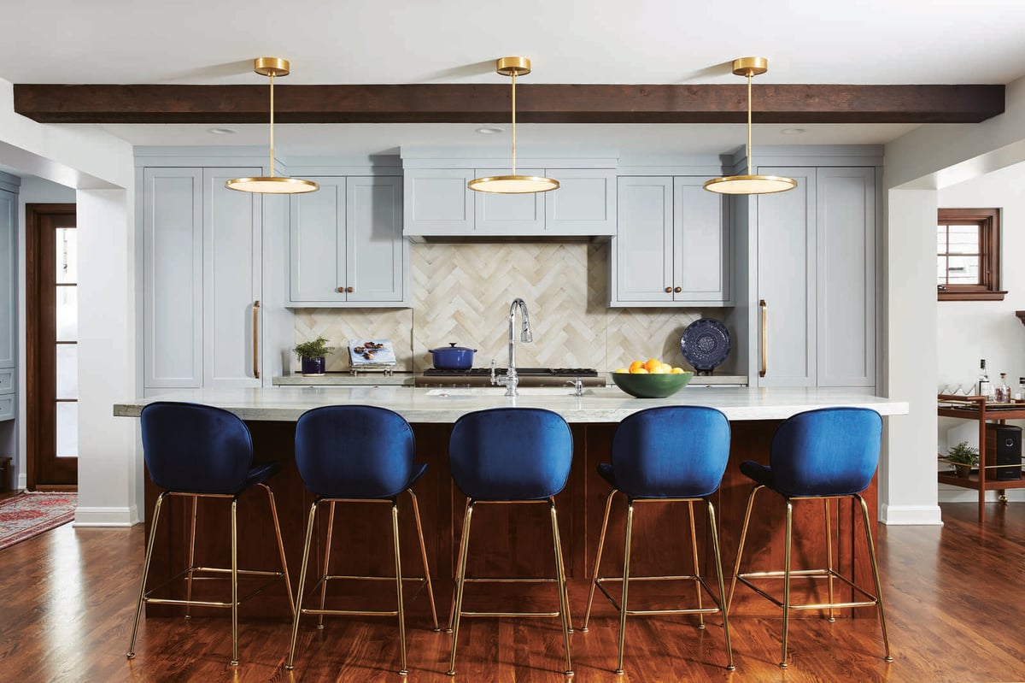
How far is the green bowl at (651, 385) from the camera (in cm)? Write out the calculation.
Opposite edges: (611, 377), (692, 376)
Physical span ≈ 34.4 cm
Span in the image = √((692 - 611)² + (377 - 376)²) = 81 px
Focal length ≈ 800 px
Distance from the camera = focal length · physical span / span in the image = 800 · 34.4 / 81 = 339.8 cm
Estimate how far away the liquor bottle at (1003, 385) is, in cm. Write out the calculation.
Opposite edges: (1003, 372), (1003, 403)
Physical span ≈ 21.8 cm
Span in the image = 403 - 372 = 31 px
Distance from the camera = focal length · physical span / span in the image = 800 · 21.8 / 31 = 562.6 cm
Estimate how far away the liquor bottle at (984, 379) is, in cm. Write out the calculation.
Opposite edges: (983, 358), (983, 398)
Physical span ≈ 28.4 cm
Span in the image = 398 - 358 = 40 px
Distance from the camera = focal length · physical span / span in the image = 800 · 28.4 / 40 = 568.0 cm
